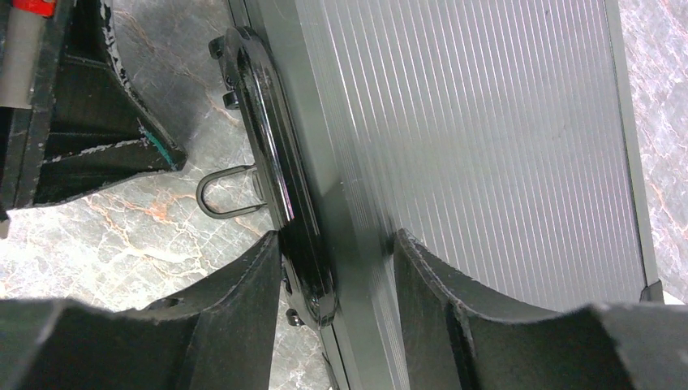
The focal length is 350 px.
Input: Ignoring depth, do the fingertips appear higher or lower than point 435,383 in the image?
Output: higher
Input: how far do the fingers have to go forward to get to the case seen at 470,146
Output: approximately 41mm
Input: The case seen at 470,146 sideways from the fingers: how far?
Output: right by 62mm
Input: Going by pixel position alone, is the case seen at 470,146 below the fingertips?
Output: no
